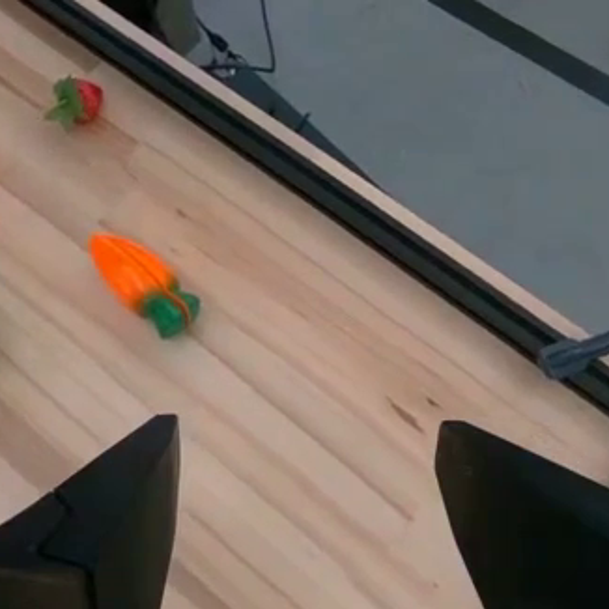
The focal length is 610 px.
Question: How about the carrot at (x=142, y=283), does it exceed 20 mm across?
Answer: yep

Question: So how long's the carrot at (x=142, y=283)? (in mm) No need to be exact.
Answer: Tip to tip, the carrot at (x=142, y=283) measures about 92 mm.

Question: Find the real distance, not the image one, between the small red strawberry at (x=81, y=94) and the carrot at (x=142, y=283). (in mm) No need to be exact.
Answer: The distance of the small red strawberry at (x=81, y=94) from the carrot at (x=142, y=283) is about 165 mm.

